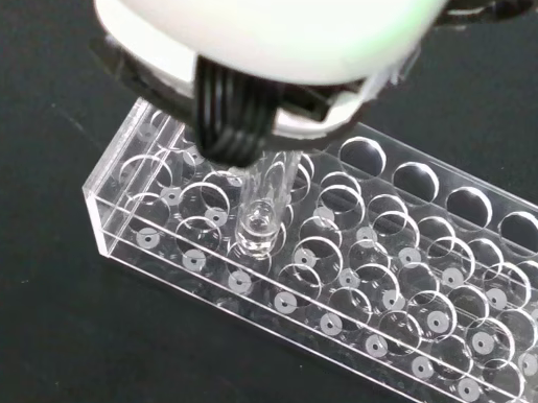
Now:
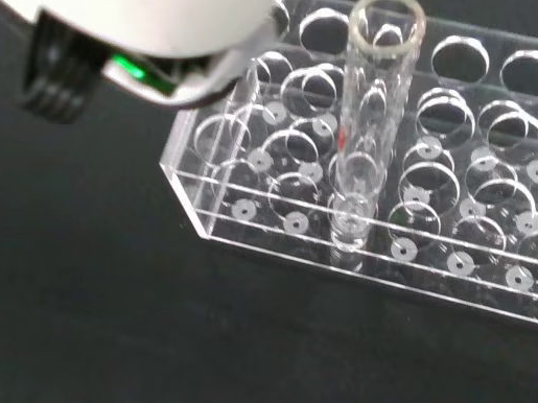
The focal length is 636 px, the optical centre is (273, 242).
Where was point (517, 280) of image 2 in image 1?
[374, 347]
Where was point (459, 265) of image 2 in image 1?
[329, 325]
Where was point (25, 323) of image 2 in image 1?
out of view
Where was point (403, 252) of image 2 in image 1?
[284, 305]
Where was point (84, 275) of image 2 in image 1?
out of view
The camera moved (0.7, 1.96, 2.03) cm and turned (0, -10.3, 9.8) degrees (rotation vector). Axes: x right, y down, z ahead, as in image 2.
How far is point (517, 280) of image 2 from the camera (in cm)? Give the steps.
Match in image 1: (374, 347)
Lens distortion: small
With the camera's turn undone = (374, 347) rotated by (0, 10.3, -9.8) degrees = (513, 322)
Disparity in y = 322 - 280 = 42 px
Pixels from centre = 322 - 242 = 80 px
Depth = (focal length × move down - pixels from centre × move ahead) / disparity = (636 × 1.96 - 80 × 2.03) / 42 = (1246.56 - 162.4) / 42 = 1084.16 / 42 = 25.8 cm
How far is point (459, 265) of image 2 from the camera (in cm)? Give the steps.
Match in image 1: (329, 325)
Lens distortion: small
With the camera's turn undone = (329, 325) rotated by (0, 10.3, -9.8) degrees = (461, 307)
Disparity in y = 307 - 265 = 42 px
Pixels from centre = 307 - 242 = 65 px
Depth = (focal length × move down - pixels from centre × move ahead) / disparity = (636 × 1.96 - 65 × 2.03) / 42 = (1246.56 - 131.95) / 42 = 1114.61 / 42 = 26.5 cm
